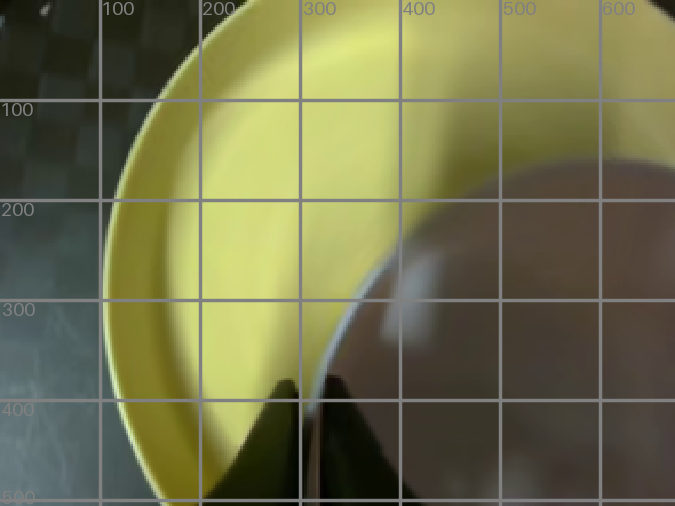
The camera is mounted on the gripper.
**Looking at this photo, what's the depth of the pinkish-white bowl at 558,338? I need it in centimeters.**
11.6 centimetres

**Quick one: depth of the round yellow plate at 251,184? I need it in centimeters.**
12.6 centimetres

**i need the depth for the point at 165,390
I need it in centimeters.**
11.2 centimetres

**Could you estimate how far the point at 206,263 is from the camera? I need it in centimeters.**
12.3 centimetres

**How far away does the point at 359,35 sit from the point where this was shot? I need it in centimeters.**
12.8 centimetres

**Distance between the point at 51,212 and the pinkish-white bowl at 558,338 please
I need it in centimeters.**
13.6 centimetres

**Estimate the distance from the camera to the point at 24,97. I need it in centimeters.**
11.9 centimetres

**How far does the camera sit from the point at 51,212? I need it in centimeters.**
11.8 centimetres

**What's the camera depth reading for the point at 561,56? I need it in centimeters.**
13.4 centimetres

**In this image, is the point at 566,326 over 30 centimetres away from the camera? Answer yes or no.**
no

